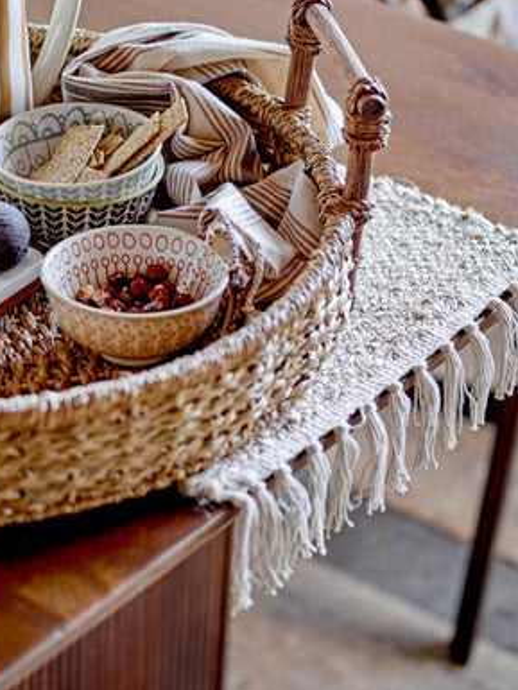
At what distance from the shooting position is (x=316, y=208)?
834mm

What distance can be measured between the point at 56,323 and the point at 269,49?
0.80 ft

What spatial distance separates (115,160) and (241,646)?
0.96 metres

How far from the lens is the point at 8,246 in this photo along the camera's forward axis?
801 millimetres

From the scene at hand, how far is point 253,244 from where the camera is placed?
82cm

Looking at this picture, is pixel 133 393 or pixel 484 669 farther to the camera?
pixel 484 669

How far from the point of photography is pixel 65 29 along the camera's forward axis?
3.02 ft

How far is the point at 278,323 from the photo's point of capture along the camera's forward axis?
715mm

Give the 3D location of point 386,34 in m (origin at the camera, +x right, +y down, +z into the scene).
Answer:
(0.10, -0.25, 1.22)

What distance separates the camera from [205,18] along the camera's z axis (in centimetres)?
120

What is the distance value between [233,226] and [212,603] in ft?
1.98

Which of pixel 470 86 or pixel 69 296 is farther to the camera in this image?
pixel 470 86

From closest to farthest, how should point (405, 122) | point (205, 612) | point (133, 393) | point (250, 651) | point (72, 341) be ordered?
1. point (133, 393)
2. point (72, 341)
3. point (405, 122)
4. point (205, 612)
5. point (250, 651)

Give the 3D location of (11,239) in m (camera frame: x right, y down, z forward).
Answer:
(-0.13, -0.06, 0.80)

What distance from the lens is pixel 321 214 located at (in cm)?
82

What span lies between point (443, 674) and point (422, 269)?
89cm

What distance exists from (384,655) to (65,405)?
1137 millimetres

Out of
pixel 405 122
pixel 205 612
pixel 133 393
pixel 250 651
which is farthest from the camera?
pixel 250 651

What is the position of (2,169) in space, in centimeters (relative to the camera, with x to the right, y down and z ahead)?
(-14, -10, 84)

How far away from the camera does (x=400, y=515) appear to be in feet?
6.29

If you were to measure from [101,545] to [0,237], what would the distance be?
19 centimetres

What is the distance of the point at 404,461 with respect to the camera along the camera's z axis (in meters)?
0.82
